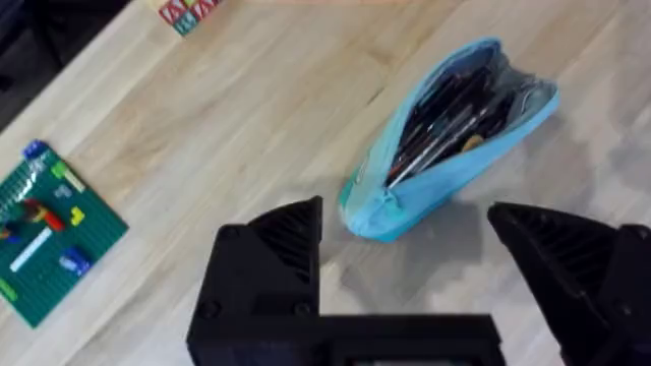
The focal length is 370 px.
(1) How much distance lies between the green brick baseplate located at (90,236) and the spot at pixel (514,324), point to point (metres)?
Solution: ~0.480 m
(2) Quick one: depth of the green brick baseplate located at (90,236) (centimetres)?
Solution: ~43.2 cm
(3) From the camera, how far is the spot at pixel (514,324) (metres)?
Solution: ~0.385 m
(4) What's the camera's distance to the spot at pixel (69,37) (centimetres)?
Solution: ~141.7 cm
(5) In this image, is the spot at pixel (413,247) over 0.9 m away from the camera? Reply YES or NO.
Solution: NO
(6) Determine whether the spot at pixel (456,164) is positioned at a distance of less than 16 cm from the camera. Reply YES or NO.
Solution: NO
